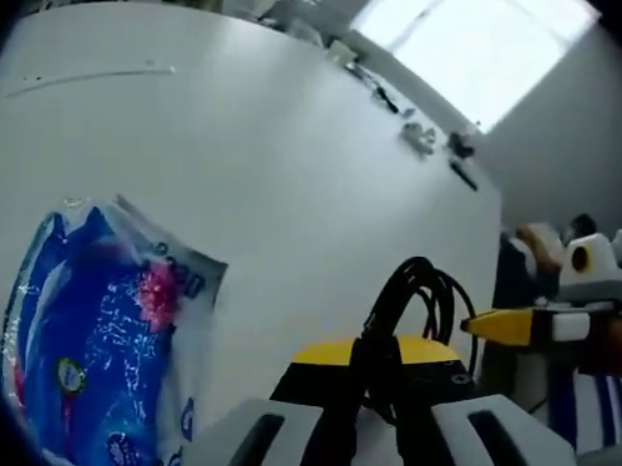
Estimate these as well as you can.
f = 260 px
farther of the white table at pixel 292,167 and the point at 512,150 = The point at 512,150.
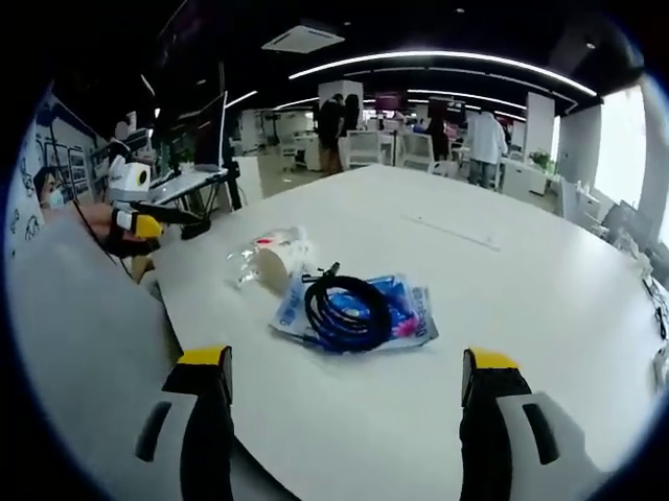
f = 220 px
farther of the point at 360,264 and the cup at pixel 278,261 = The point at 360,264.
